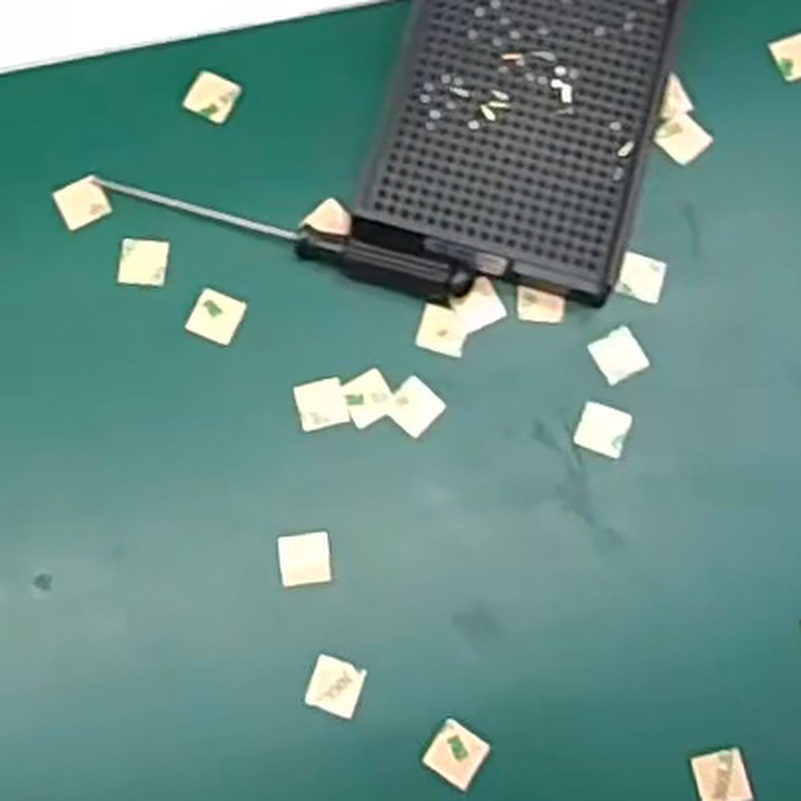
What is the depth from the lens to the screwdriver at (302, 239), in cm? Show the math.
Edges: (97, 178), (469, 291)
True span parallel to the image plane ≈ 13.0 cm
Span in the image = √((469 - 97)² + (291 - 178)²) = 389 px
Focal length ≈ 1140 px
Distance from the camera = focal length × true span / span in the image = 1140 × 13.0 / 389 = 38.1 cm
